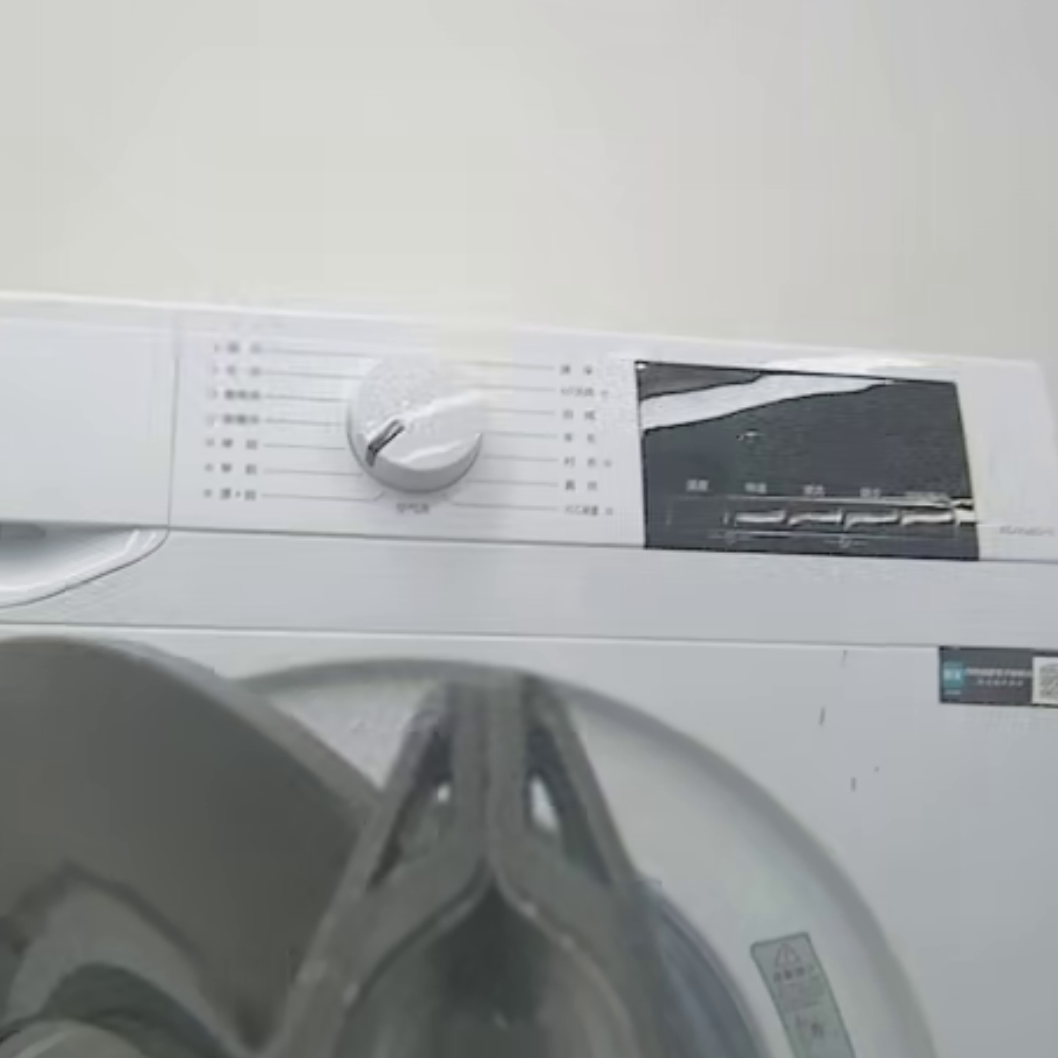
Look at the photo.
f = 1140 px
The physical width of the dial near (x=413, y=411) comes out to 58 millimeters.
